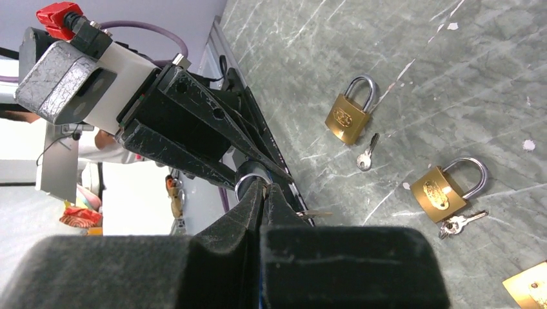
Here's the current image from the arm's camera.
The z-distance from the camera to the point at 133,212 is 224.3 cm.
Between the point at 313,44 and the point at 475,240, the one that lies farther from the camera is the point at 313,44.
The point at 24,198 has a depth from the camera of 264.1 cm.
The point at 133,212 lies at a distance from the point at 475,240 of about 245.8 cm.
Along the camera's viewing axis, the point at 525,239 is 18.8 cm out.
